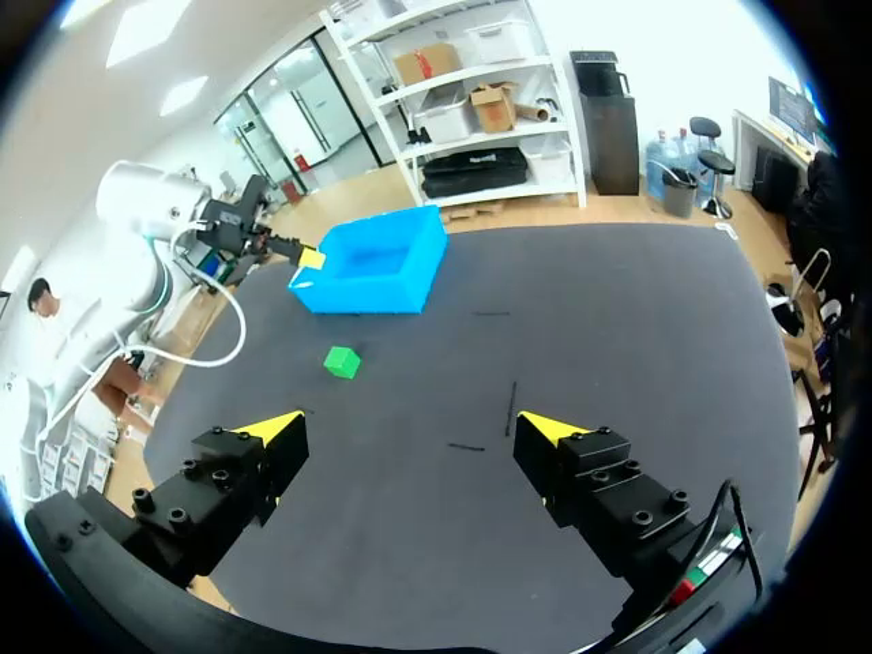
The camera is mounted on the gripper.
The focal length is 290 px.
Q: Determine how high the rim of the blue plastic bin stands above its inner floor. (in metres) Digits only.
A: 0.070
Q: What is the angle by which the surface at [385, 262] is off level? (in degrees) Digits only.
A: 2
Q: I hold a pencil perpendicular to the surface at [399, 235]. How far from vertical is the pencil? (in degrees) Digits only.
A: 85
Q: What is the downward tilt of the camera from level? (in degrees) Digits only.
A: 47
